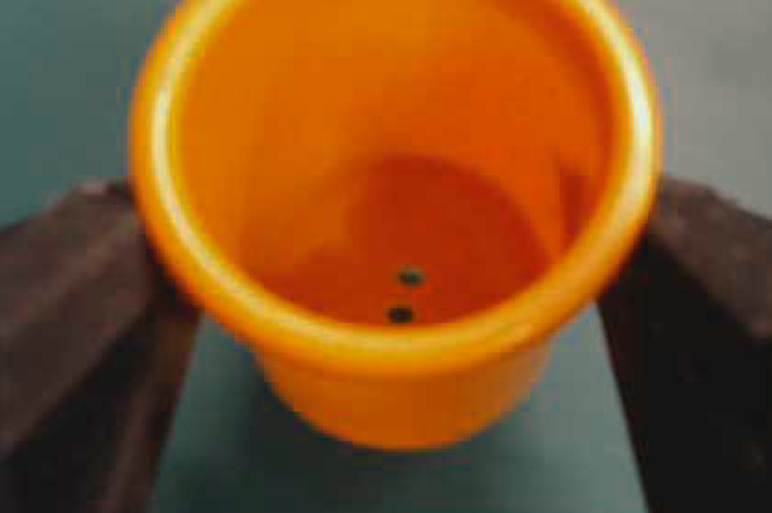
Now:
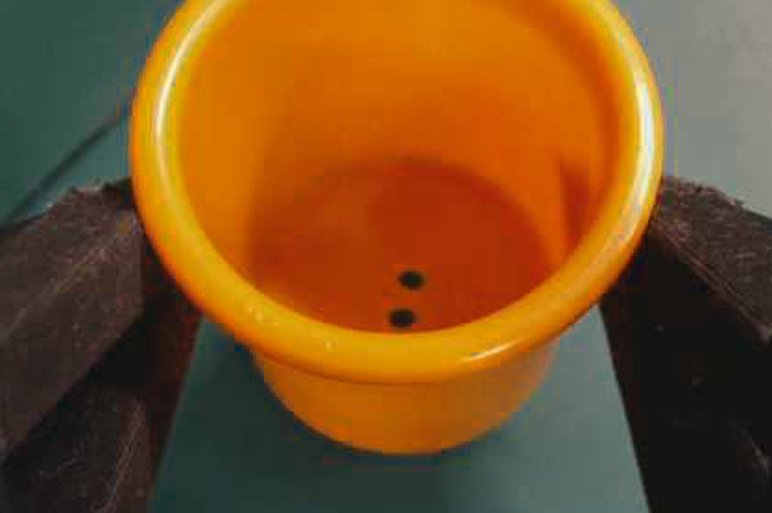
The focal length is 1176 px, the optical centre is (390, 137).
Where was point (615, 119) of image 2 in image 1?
moved
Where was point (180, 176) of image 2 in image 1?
moved
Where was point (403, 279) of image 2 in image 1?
moved
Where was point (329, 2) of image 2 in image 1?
moved
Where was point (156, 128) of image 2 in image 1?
moved
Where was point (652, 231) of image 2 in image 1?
on the gripper
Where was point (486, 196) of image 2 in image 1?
moved
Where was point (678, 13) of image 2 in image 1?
out of view
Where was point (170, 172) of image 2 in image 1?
moved
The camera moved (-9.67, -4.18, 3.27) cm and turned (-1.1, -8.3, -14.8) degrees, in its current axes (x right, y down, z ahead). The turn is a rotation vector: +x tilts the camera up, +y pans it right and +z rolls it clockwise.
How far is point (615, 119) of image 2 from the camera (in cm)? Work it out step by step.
Same point in image 1: it moved, so can't triangulate
Depth by eye ≈ 12.4 cm
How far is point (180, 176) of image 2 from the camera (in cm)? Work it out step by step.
Same point in image 1: it moved, so can't triangulate
Depth by eye ≈ 11.9 cm
